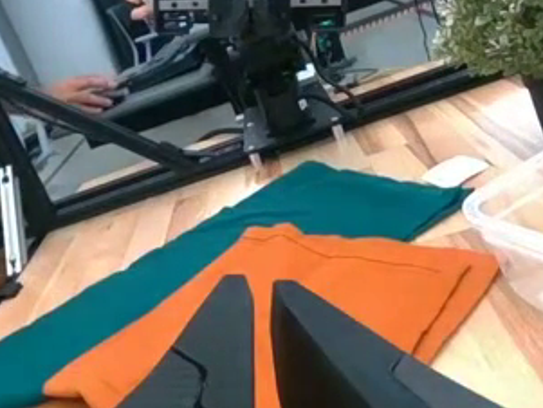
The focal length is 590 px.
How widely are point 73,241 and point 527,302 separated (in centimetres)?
52.8

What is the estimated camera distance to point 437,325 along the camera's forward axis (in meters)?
0.378

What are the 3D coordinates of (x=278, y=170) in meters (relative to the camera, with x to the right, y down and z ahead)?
(0.006, -0.040, 0.704)

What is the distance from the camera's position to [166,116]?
1.100 metres

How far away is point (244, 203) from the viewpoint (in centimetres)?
64.0

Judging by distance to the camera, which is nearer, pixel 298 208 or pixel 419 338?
pixel 419 338

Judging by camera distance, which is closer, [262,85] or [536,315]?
[536,315]

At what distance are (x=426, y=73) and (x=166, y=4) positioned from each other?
38.5 cm

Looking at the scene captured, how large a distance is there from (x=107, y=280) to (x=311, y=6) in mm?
335

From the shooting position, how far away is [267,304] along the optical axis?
0.310 feet

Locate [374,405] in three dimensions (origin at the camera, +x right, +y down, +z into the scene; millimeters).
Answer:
(11, 21, 64)

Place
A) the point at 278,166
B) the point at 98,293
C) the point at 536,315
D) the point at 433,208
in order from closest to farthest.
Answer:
the point at 536,315
the point at 433,208
the point at 98,293
the point at 278,166

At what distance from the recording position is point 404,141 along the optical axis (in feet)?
2.164

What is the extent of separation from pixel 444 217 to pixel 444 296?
10.9 cm

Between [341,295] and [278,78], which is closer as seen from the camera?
[341,295]

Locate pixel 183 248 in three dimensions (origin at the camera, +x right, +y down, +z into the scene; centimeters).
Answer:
(-9.0, 4.4, 58.3)

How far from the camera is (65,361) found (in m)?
0.453

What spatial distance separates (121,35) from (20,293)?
4.343 metres

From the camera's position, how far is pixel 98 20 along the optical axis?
4.532 m

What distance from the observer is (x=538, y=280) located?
0.354 meters

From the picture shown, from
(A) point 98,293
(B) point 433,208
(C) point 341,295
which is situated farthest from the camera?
(A) point 98,293

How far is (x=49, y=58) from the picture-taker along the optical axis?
453.4 centimetres

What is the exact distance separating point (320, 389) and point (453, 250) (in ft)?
1.259
